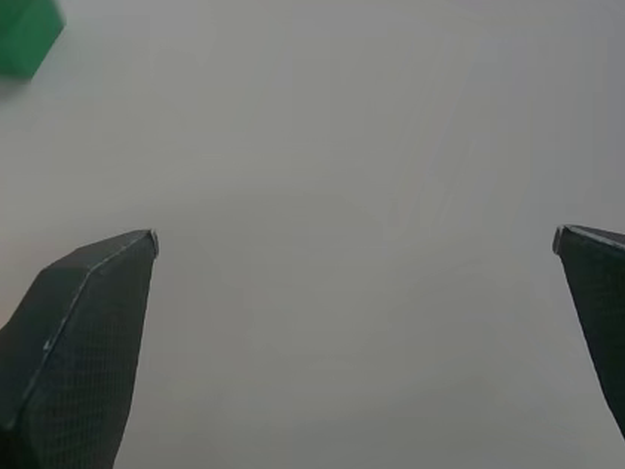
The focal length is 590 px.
Guess how far the spot at (77,405) is from the lens. about 6.6cm
Guess how far the spot at (85,453) is from the lens. about 6.7cm
Guess how far the spot at (49,0) is from the lens. about 20.2cm
Guess how far the spot at (30,42) is from the lens. about 19.7cm
Guess how far the spot at (40,15) is from the lens. about 19.9cm
Guess how far the spot at (150,266) is from the lens. about 9.9cm
what depth is the spot at (610,319) at about 8.8cm
